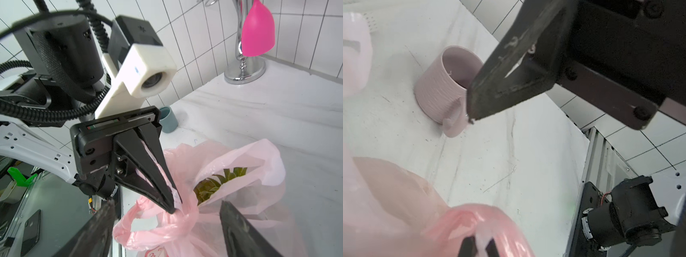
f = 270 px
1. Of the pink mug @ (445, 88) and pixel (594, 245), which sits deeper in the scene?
pixel (594, 245)
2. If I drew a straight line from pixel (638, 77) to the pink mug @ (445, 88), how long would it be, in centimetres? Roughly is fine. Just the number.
30
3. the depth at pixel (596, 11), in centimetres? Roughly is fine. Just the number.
14
